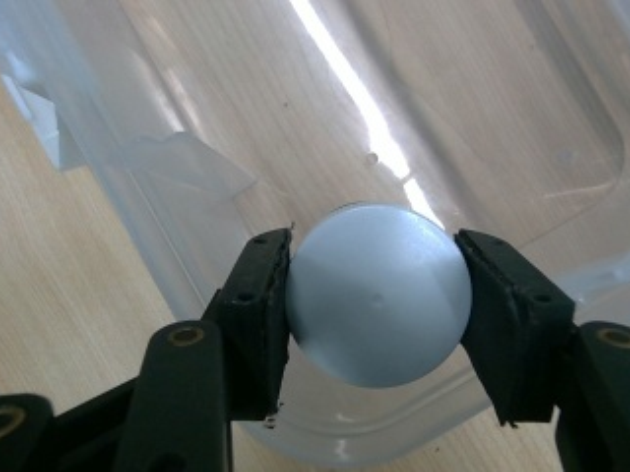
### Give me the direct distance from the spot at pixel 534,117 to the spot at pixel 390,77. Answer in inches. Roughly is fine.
3 in

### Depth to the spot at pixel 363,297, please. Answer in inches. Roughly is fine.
3 in

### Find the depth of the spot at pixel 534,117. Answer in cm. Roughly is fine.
20 cm

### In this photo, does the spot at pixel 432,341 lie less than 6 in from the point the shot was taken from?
yes

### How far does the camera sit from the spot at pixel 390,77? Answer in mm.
203 mm

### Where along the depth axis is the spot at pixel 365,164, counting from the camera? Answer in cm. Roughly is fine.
20 cm

